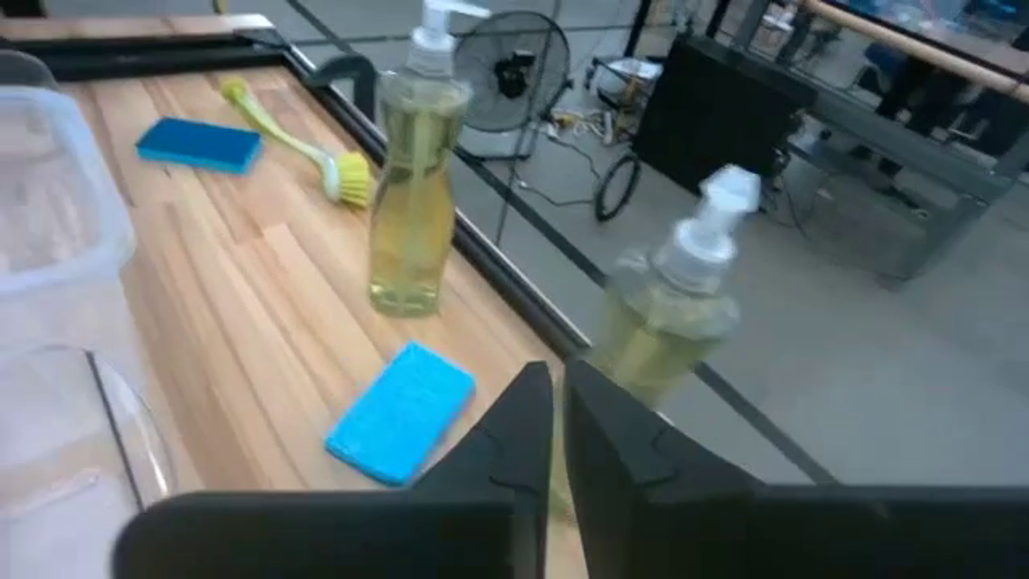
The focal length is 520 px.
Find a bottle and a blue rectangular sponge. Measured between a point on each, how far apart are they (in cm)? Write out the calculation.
Bottle: at (669, 319), depth ~ 22.6 cm
Blue rectangular sponge: at (383, 436), depth ~ 35.3 cm
Difference across the image ~ 17.8 cm
Depth difference = 35.3 - 22.6 = 12.7 cm
Distance = sqrt(difference across the image**2 + depth difference**2) = sqrt(17.8**2 + 12.7**2) = 21.9 cm
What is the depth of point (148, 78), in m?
0.63
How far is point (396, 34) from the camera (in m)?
3.12
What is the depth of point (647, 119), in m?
2.44
